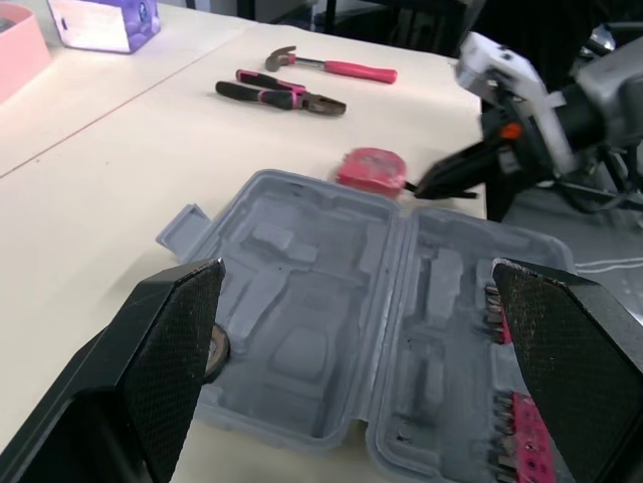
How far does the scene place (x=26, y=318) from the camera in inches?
8.89

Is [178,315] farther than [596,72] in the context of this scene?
No

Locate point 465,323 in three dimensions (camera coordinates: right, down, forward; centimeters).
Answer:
(8.9, 5.2, 24.8)

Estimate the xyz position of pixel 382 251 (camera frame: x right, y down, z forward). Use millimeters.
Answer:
(41, 7, 280)

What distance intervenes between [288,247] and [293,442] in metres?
0.134

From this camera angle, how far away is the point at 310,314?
239mm

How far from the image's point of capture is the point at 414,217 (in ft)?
1.008

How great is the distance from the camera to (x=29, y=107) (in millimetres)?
415

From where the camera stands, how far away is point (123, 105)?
1.439 feet

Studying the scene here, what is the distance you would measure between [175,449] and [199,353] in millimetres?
19

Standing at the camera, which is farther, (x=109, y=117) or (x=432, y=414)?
(x=109, y=117)

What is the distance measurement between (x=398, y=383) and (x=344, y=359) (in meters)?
0.031

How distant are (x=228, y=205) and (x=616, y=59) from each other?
287 mm

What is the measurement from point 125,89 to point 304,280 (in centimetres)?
36.9

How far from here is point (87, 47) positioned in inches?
21.03

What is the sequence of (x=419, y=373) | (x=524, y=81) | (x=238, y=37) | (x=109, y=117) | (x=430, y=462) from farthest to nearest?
(x=238, y=37)
(x=109, y=117)
(x=524, y=81)
(x=419, y=373)
(x=430, y=462)

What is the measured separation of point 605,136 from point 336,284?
0.212 meters

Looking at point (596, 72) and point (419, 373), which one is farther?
point (596, 72)

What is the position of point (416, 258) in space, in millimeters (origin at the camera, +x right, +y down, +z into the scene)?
(64, 12, 278)

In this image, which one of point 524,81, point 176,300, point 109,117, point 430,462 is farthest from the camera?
point 109,117

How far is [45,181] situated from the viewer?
325mm

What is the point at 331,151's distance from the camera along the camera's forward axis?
400 mm

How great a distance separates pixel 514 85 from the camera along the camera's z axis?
0.895 feet
